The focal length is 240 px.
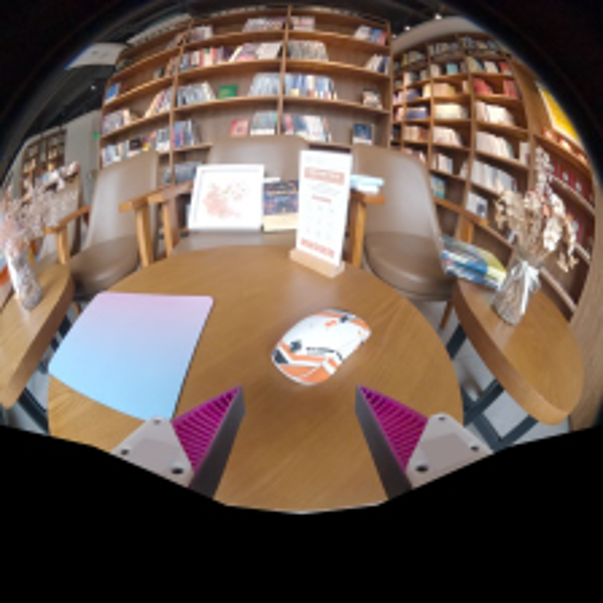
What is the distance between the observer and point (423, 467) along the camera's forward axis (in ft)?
0.205

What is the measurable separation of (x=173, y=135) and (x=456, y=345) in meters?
2.177

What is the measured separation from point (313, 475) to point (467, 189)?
2.582 metres

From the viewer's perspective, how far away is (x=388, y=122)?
4.513 feet

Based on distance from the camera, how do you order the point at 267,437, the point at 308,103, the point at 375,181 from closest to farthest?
the point at 267,437 → the point at 375,181 → the point at 308,103

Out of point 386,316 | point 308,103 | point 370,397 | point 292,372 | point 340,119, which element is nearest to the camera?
point 370,397

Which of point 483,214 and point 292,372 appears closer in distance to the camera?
point 292,372

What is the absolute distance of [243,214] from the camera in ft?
2.782

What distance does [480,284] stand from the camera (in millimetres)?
454

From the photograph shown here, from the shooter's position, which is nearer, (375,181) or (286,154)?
(375,181)

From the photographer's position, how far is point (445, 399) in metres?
0.219

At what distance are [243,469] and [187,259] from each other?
40.8 cm

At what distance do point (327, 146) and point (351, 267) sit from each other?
1774 mm

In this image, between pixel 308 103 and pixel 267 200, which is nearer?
pixel 267 200

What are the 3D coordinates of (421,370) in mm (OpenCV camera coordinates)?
(148, 86, 256)

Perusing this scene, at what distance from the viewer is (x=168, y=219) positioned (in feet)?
2.290

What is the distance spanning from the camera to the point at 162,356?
0.243 metres

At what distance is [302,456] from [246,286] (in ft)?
0.888

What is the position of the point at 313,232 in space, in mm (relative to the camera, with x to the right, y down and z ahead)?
(22, -123, 416)

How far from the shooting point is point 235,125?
149.6 centimetres

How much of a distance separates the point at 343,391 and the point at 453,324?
1.256m

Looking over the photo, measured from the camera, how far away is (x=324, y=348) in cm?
23.9

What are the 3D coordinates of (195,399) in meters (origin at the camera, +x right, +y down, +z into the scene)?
(-0.109, 0.102, 0.209)
